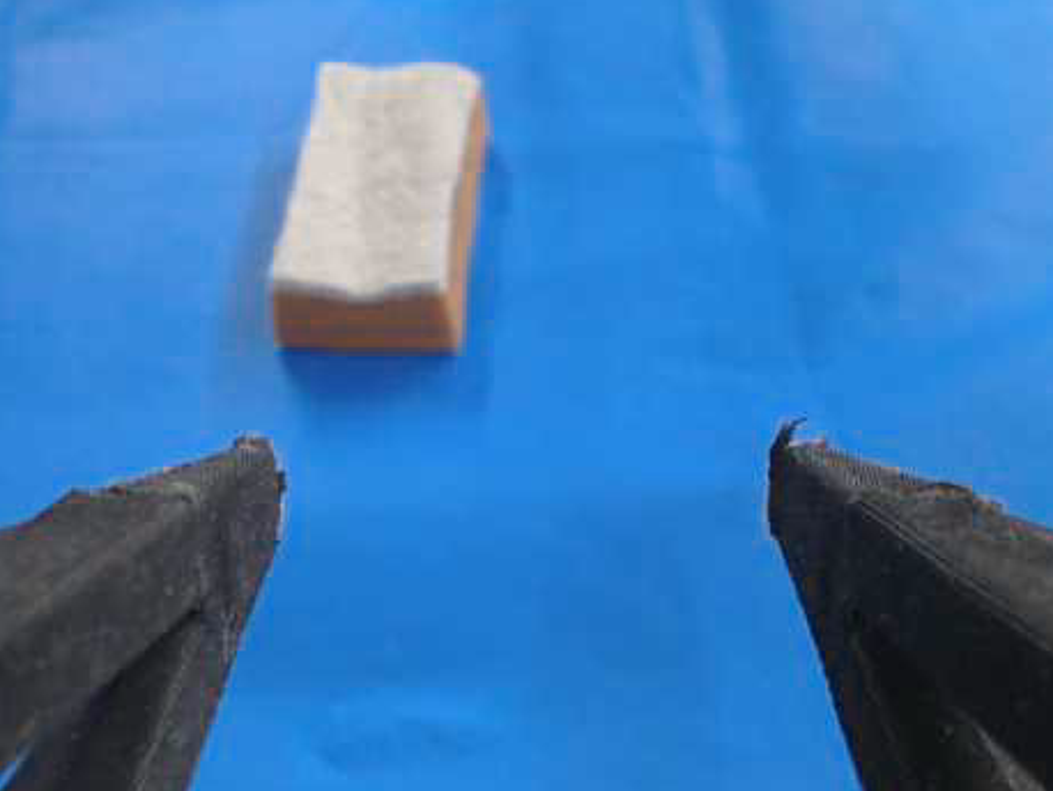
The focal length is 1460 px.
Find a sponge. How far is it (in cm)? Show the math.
Location: (371, 267)
Opposite edges: (291, 196), (474, 217)
Apparent size = sqrt((474 - 291)^2 + (217 - 196)^2) = 184 px
True size ≈ 6.0 cm
Depth = focal length * true size / apparent size = 1460 * 6.0 / 184 = 47.6 cm
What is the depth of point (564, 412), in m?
0.44
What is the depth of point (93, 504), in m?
0.14
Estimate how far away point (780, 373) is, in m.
0.45
